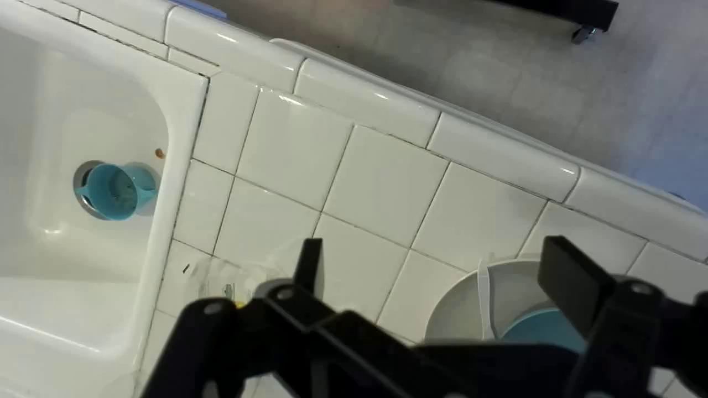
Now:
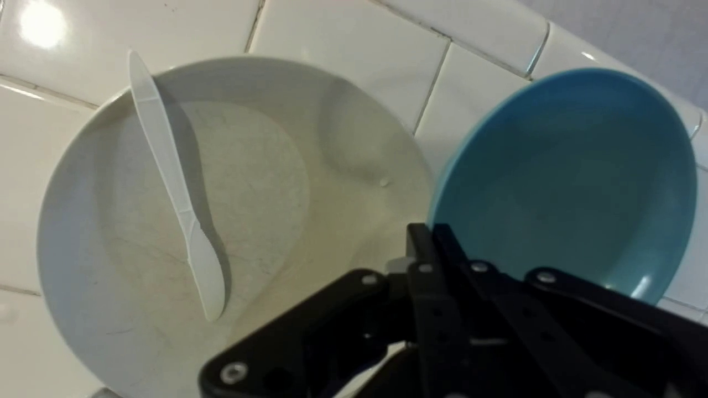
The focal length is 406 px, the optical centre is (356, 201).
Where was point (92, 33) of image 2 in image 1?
[454, 235]
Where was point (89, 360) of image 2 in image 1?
hidden
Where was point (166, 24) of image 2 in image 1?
[487, 231]
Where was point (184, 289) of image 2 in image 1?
hidden
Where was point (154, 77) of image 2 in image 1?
[488, 267]
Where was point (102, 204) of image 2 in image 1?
[449, 311]
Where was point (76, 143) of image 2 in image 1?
[450, 290]
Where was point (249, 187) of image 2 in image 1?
[516, 309]
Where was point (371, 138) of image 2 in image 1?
hidden
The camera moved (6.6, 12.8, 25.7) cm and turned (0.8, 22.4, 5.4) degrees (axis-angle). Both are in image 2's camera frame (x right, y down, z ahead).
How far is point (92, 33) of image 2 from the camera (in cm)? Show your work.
Same point in image 1: (454, 235)
Lens distortion: small
Without the rotation = (454, 235) rotated by (-0.8, -22.4, -5.4) degrees = (296, 238)
Shift in y = 238 − 33 = 205 px
Pixels from centre = 238 − 201 = 37 px
Depth = (focal length × move down − pixels from centre × move ahead) / shift = (406 × 12.8 − 37 × 25.7) / 205 = (5196.8 − 950.9) / 205 = 4245.9 / 205 = 20.7 cm
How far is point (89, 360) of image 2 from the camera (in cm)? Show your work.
Same point in image 1: hidden, so can't triangulate
Depth by eye ≈ 21.5 cm
